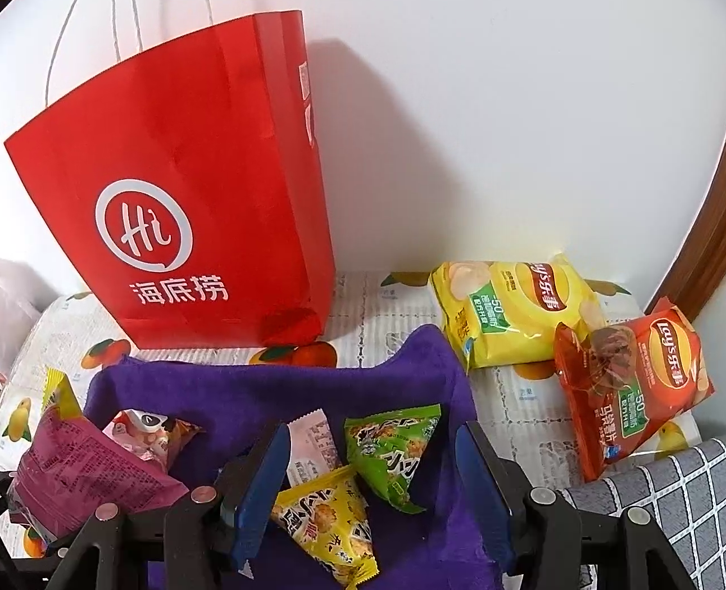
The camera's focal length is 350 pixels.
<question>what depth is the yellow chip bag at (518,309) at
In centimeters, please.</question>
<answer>The depth is 27.3 cm.</answer>
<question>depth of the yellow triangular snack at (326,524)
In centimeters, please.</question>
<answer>Maybe 15.7 cm.</answer>
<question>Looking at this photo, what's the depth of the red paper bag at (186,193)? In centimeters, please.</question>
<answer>Roughly 19.0 cm from the viewpoint.</answer>
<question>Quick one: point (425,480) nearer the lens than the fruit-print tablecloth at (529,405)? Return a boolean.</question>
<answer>True</answer>
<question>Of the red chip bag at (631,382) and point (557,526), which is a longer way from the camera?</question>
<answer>The red chip bag at (631,382) is deeper.</answer>
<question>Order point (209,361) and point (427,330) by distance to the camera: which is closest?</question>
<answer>Point (427,330) is closer to the camera.</answer>
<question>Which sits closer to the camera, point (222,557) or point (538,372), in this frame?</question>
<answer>Closer: point (222,557)</answer>
